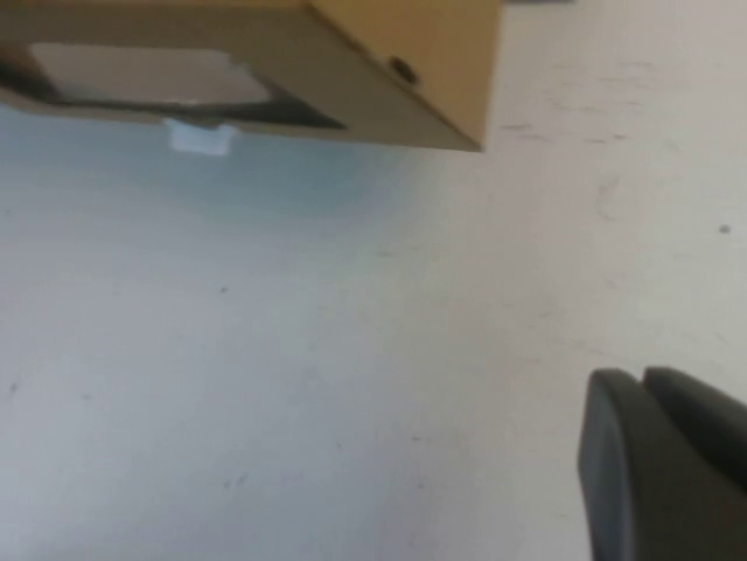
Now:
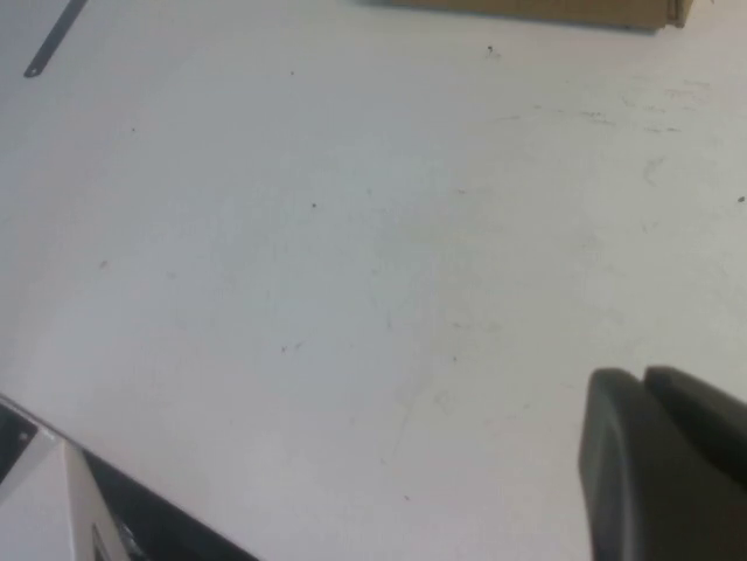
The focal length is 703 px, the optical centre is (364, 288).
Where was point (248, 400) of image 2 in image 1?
[194, 539]
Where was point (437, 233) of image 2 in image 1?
[376, 295]
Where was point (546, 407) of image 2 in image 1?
[537, 526]
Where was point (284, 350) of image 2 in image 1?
[224, 469]
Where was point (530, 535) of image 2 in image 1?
out of view
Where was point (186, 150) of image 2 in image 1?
[74, 212]
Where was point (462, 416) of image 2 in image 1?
[440, 545]
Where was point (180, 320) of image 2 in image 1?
[104, 440]
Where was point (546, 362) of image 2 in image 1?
[529, 464]
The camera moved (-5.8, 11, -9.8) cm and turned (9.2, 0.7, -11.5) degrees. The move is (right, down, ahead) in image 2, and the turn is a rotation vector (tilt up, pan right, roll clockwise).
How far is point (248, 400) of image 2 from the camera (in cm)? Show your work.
Same point in image 1: (194, 539)
Lens distortion: small
Without the rotation = (194, 539) rotated by (-9.2, -0.7, 11.5) degrees = (111, 631)
Disparity in y = 631 - 400 = 231 px
Pixels from centre = 631 - 288 = 343 px
Depth = (focal length * move down - pixels from centre * move ahead) / disparity = (703 * 11 - 343 * (-9.8)) / 231 = (7733 - (-3361.4)) / 231 = 11094.4 / 231 = 48.0 cm
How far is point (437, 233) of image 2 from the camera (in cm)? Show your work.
Same point in image 1: (376, 295)
Lens distortion: small
Without the rotation = (376, 295) rotated by (-9.2, -0.7, 11.5) degrees = (354, 410)
Disparity in y = 410 - 233 = 177 px
Pixels from centre = 410 - 288 = 122 px
Depth = (focal length * move down - pixels from centre * move ahead) / disparity = (703 * 11 - 122 * (-9.8)) / 177 = (7733 - (-1195.6)) / 177 = 8928.6 / 177 = 50.4 cm
